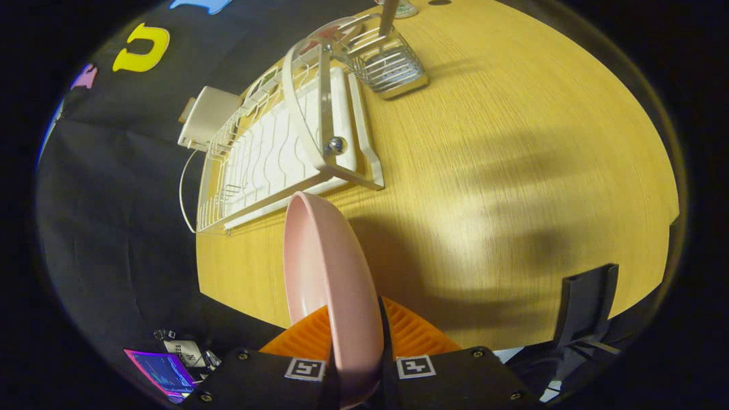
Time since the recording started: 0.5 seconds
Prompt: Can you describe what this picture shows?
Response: A gripper with orange fingers holds a pink dish above a light wooden table, with a white dish rack standing nearby against a dark backdrop.

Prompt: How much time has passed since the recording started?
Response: 0.5 seconds

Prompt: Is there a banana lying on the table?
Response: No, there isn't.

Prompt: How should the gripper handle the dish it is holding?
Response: Grip its rim gently but firmly.

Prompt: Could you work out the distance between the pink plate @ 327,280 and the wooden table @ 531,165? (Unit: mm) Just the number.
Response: 182

